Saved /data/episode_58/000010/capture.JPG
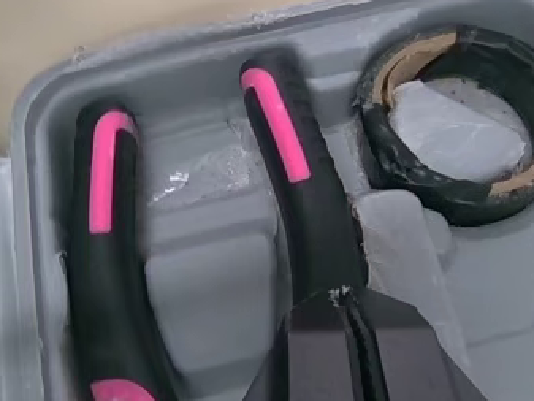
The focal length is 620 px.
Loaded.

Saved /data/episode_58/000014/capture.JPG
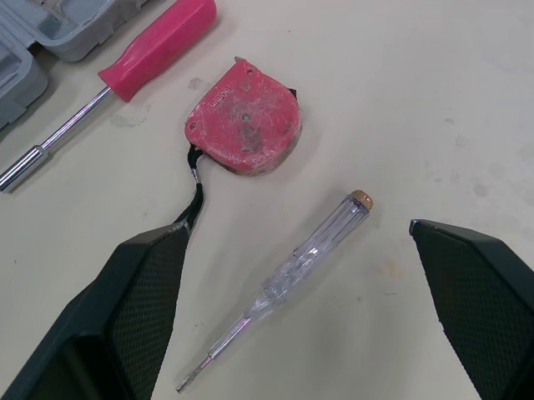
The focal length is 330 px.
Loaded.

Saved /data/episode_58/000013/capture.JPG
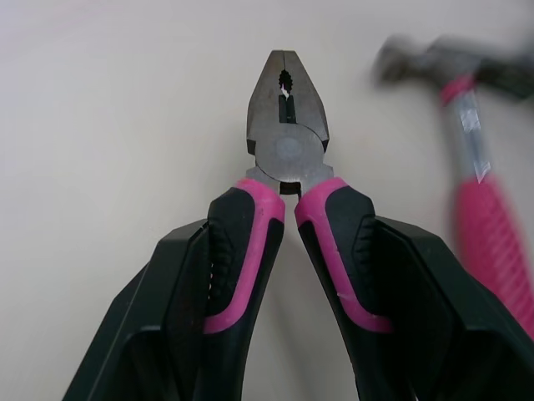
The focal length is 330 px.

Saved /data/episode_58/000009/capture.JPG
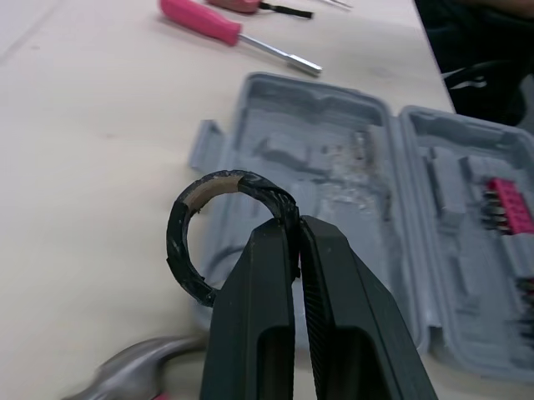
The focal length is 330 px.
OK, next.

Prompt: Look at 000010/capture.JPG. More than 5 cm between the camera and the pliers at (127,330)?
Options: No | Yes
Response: Yes

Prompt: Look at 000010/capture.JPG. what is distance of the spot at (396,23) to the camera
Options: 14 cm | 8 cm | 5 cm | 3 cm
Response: 14 cm

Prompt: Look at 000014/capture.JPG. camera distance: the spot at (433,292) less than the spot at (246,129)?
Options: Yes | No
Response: Yes

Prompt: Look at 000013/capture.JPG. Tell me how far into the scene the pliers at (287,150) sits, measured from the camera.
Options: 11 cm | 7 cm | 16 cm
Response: 11 cm

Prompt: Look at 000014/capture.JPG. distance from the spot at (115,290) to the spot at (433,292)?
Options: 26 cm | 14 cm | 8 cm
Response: 8 cm

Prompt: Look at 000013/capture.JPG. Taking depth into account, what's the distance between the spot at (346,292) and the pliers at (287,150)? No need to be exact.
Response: 5 cm

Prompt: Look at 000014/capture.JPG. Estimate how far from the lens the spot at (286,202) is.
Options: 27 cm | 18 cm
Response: 18 cm

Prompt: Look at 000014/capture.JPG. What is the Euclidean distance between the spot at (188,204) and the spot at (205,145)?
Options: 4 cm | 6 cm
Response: 4 cm

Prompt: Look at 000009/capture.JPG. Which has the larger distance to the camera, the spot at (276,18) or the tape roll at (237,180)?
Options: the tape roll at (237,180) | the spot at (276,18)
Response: the spot at (276,18)

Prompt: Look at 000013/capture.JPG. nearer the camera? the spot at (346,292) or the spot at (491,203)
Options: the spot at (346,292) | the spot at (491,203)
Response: the spot at (346,292)

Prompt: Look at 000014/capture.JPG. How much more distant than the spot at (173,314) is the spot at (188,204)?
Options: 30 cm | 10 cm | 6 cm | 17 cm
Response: 10 cm

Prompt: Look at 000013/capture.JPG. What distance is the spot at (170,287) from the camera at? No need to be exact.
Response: 6 cm

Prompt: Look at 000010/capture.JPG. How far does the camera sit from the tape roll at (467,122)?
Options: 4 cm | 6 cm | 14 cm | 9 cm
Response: 14 cm

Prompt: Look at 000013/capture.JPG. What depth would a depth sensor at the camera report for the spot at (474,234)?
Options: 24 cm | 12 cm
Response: 12 cm

